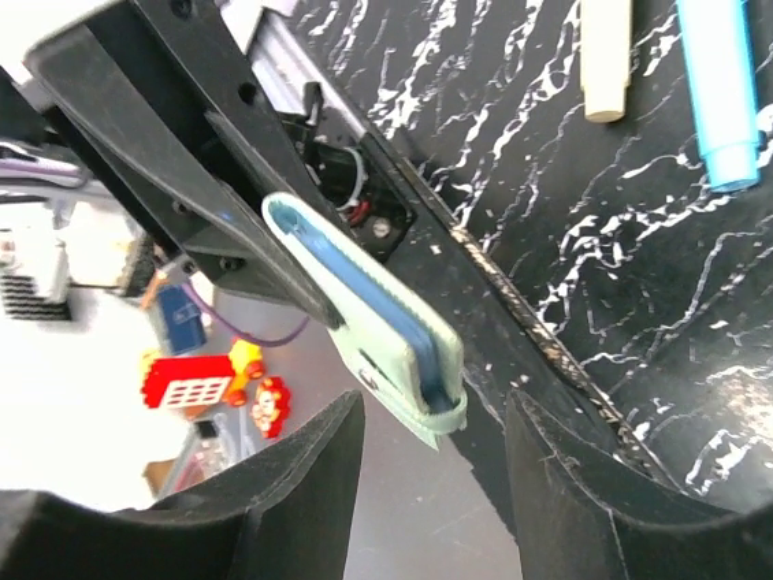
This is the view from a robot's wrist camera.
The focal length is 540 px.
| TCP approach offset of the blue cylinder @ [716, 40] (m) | 0.24 |
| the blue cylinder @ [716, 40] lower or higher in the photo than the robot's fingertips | higher |
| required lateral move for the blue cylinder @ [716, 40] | right |
